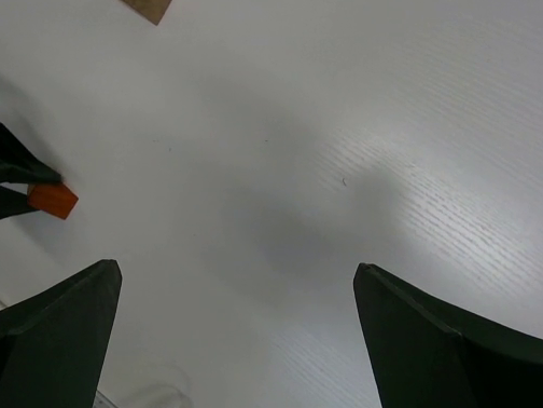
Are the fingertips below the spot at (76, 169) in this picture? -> Yes.
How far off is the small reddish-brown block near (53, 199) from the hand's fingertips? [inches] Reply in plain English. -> The small reddish-brown block near (53, 199) is 12.9 in away.
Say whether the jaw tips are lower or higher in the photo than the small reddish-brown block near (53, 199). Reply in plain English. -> In the photo, the jaw tips appear lower than the small reddish-brown block near (53, 199).
